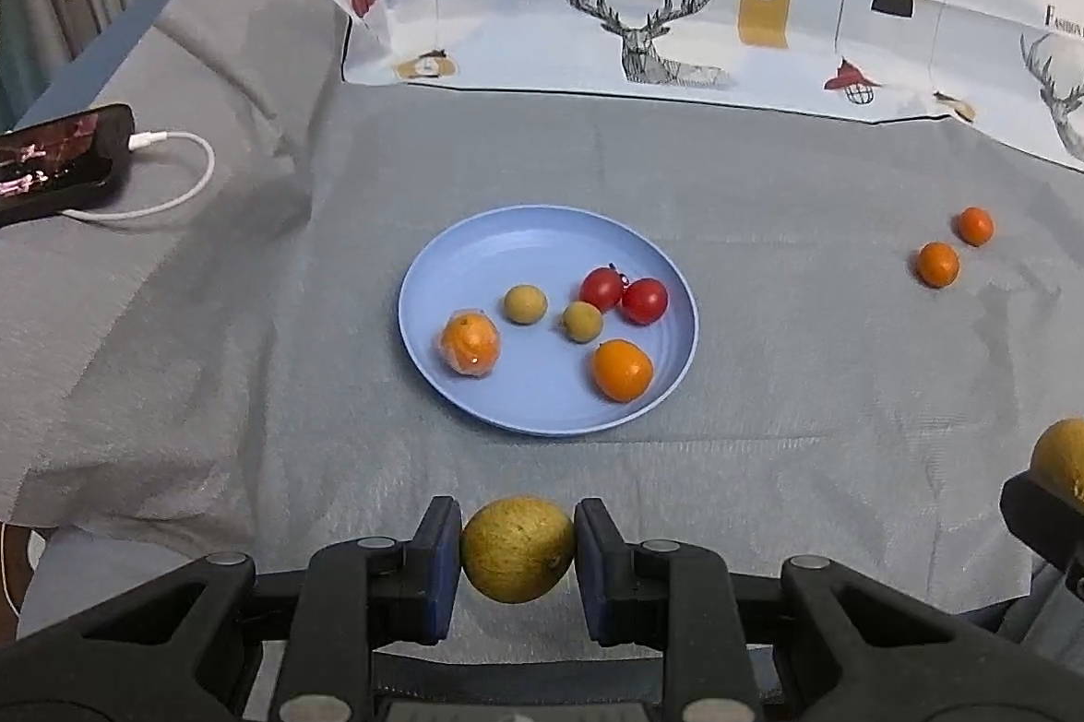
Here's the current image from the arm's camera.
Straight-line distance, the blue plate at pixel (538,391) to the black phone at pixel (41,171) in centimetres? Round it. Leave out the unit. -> 32
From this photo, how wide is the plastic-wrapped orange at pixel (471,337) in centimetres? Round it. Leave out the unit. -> 4
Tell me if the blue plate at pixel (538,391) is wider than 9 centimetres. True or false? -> true
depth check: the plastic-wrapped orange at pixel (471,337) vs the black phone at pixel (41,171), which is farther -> plastic-wrapped orange
